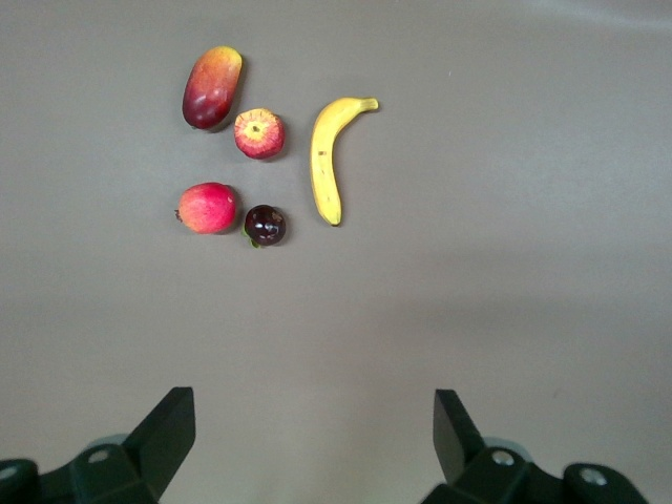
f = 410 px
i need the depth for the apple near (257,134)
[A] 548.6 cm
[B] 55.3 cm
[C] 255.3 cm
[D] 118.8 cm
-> B
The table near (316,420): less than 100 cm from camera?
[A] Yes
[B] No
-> A
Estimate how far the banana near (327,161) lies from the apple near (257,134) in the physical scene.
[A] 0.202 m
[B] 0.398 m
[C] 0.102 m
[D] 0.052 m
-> C
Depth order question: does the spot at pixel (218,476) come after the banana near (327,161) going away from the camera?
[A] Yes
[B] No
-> A
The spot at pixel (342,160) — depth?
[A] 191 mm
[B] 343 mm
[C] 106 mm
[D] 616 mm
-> D
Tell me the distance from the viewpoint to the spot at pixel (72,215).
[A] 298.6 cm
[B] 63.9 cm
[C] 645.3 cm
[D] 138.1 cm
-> B
